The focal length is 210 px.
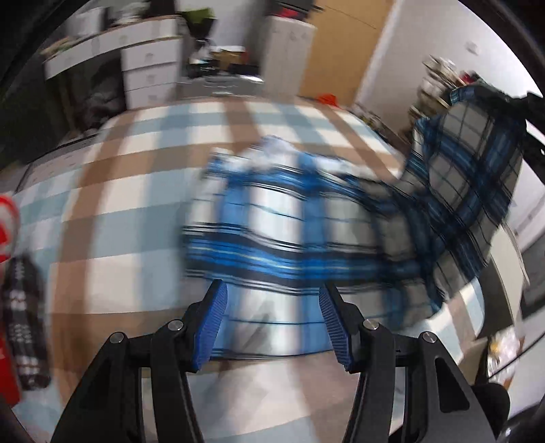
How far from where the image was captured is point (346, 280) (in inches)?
7.39

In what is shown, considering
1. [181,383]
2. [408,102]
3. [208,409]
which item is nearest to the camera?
[181,383]

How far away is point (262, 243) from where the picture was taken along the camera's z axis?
0.606 ft

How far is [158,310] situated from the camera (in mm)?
158

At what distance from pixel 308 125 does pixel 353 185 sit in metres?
0.22

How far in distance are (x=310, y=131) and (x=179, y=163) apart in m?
0.26

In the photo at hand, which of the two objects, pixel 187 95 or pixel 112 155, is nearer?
pixel 112 155

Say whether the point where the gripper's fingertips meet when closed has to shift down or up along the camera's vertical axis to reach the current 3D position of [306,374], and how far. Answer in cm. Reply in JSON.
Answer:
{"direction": "down", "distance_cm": 7.5}

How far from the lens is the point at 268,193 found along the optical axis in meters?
0.21

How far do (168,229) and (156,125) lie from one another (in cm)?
25.1

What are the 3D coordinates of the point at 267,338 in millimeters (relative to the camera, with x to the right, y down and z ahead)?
(-3, 80, 145)

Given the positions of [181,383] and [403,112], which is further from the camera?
[403,112]

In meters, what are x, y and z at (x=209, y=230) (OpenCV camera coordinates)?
(-0.054, -0.003, 0.180)

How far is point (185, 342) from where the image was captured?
0.07 metres

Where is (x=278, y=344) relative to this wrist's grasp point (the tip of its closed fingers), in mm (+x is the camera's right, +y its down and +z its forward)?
(5, 50, 14)

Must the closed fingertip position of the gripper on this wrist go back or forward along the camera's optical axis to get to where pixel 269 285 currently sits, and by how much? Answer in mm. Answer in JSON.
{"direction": "forward", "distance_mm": 37}

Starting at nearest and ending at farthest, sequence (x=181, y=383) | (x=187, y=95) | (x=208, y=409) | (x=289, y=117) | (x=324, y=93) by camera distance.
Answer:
(x=181, y=383)
(x=208, y=409)
(x=289, y=117)
(x=187, y=95)
(x=324, y=93)

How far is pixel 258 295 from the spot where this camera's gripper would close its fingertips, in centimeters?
3.5

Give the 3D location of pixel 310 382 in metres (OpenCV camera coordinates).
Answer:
(0.030, 0.117, 0.133)

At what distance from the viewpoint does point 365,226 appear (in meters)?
0.23

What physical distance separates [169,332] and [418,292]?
24.0 centimetres

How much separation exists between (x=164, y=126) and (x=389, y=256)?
1.356 feet

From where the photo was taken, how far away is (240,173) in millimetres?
227

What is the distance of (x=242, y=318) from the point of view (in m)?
0.15

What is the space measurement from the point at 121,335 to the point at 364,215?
0.25 metres

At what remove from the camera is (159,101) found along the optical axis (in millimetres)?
980

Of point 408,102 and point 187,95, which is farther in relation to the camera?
point 408,102
